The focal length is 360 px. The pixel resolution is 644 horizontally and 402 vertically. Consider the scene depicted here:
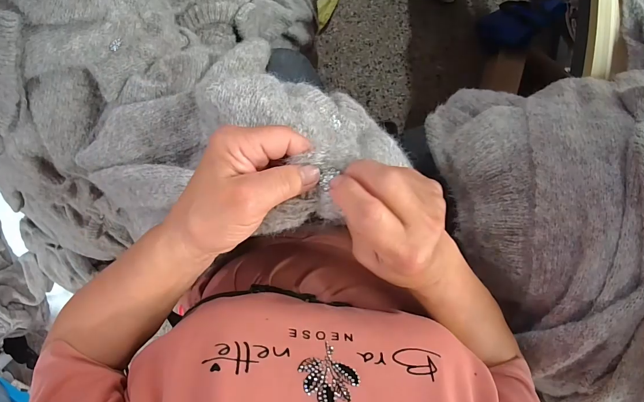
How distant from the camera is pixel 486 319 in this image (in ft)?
0.915

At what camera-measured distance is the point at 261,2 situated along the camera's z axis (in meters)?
0.477

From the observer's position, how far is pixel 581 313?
26.4cm

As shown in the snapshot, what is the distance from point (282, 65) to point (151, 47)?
0.176 metres

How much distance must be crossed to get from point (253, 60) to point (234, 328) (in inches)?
12.76

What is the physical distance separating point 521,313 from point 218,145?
0.359 m

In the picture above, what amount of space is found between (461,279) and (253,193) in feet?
0.586

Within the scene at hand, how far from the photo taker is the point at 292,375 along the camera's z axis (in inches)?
7.66

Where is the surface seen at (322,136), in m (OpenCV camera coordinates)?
(0.001, -0.051, 0.277)

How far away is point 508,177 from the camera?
0.312m

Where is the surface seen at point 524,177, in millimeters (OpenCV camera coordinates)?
(195, -28, 301)

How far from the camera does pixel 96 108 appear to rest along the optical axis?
37.5 cm

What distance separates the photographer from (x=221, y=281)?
326 mm

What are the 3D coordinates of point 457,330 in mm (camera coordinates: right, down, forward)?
(116, 105, 267)

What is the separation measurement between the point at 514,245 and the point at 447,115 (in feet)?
0.713

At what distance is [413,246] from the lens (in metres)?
0.198

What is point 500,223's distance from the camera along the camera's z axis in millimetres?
320

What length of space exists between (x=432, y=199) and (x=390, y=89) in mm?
850
